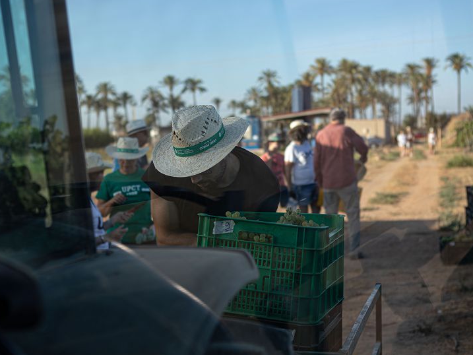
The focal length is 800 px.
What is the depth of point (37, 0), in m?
2.379
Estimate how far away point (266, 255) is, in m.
2.962
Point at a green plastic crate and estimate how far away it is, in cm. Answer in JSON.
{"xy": [283, 265], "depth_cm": 295.0}
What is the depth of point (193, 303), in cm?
216.1
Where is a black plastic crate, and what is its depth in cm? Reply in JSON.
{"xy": [309, 332], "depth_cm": 291.4}
